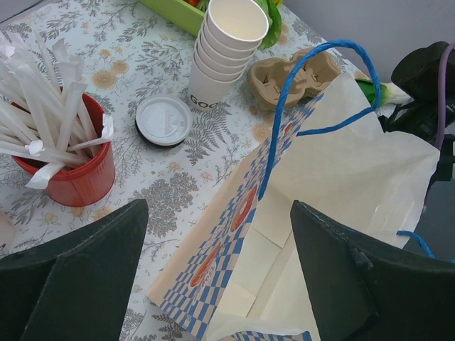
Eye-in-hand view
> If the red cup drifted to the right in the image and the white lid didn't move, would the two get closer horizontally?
yes
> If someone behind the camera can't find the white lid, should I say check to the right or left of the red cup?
right
